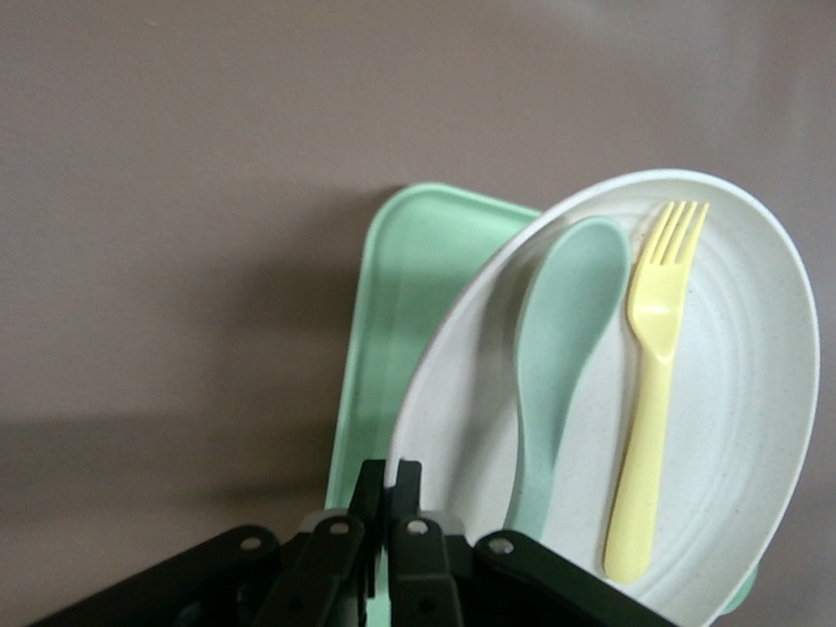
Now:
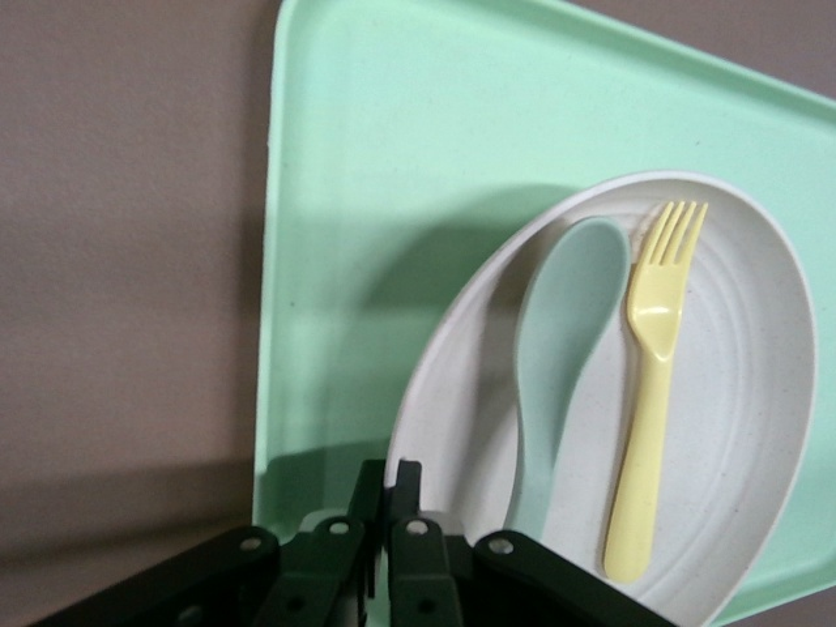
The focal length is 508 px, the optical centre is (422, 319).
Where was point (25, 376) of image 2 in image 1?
[199, 437]
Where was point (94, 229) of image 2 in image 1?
[248, 349]
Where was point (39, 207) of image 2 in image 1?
[221, 336]
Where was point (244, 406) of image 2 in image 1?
[320, 461]
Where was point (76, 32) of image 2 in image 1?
[255, 238]
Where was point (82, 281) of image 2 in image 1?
[238, 380]
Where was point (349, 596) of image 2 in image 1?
on the gripper
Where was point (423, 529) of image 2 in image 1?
on the gripper
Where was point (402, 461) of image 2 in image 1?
on the gripper
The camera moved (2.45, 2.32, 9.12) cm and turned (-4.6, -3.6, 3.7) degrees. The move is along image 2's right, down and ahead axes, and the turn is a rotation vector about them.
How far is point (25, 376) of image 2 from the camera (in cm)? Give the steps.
In image 1: (199, 437)
Lens distortion: small
Without the rotation = (199, 437) rotated by (4.6, 3.6, -3.7) degrees = (246, 405)
Parallax in x = 246 - 25 = 221 px
Pixels from centre = 246 - 422 = -176 px
Depth = (focal length * move right - pixels from centre * move ahead) / parallax = (508 * 2.45 - (-176) * 9.12) / 221 = (1244.6 - (-1605.12)) / 221 = 2849.72 / 221 = 12.9 cm
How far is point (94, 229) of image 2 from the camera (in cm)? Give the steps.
In image 1: (248, 349)
Lens distortion: small
Without the rotation = (248, 349) rotated by (4.6, 3.6, -3.7) degrees = (284, 318)
Parallax in x = 284 - 94 = 190 px
Pixels from centre = 284 - 422 = -138 px
Depth = (focal length * move right - pixels from centre * move ahead) / parallax = (508 * 2.45 - (-138) * 9.12) / 190 = (1244.6 - (-1258.56)) / 190 = 2503.16 / 190 = 13.2 cm
